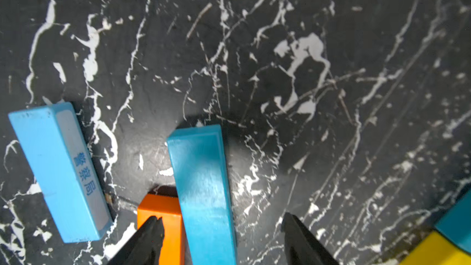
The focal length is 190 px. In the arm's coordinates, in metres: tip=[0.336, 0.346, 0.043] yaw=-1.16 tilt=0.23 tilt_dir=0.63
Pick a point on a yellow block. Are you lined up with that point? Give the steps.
Yellow block: at (437, 262)
Going straight down, the gripper lands at: (225, 206)
Offset right in the picture ≈ 0.128 m
Offset up in the picture ≈ -0.032 m
Picture right, in the arm's axes = (cos(yaw), sin(yaw)) = (cos(-1.16), sin(-1.16)) = (0.399, -0.917)
Picture up, in the arm's axes = (-sin(yaw), cos(yaw)) = (0.917, 0.399)
Move = offset right * picture right + offset up * picture up = 0.128 * (0.399, -0.917) + (-0.032) * (0.917, 0.399) = (0.022, -0.130) m
Goal = tip + move = (0.336, 0.346) + (0.022, -0.130) = (0.358, 0.216) m
Length of the move = sqrt(0.022^2 + (-0.130)^2) = 0.132 m
Lined up (within 0.02 m)? 0.132 >= 0.02, so no
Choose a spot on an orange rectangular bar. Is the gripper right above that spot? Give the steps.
Orange rectangular bar: at (158, 205)
Going straight down, the gripper lands at: (225, 206)
Offset right in the picture ≈ -0.043 m
Offset up in the picture ≈ -0.005 m
Picture right, in the arm's axes = (cos(yaw), sin(yaw)) = (cos(-1.16), sin(-1.16)) = (0.399, -0.917)
Picture up, in the arm's axes = (-sin(yaw), cos(yaw)) = (0.917, 0.399)
Move = offset right * picture right + offset up * picture up = -0.043 * (0.399, -0.917) + (-0.005) * (0.917, 0.399) = (-0.022, 0.037) m
Goal = tip + move = (0.336, 0.346) + (-0.022, 0.037) = (0.314, 0.383) m
Length of the move = sqrt((-0.022)^2 + 0.037^2) = 0.043 m
Lined up (within 0.02 m)? 0.043 >= 0.02, so no
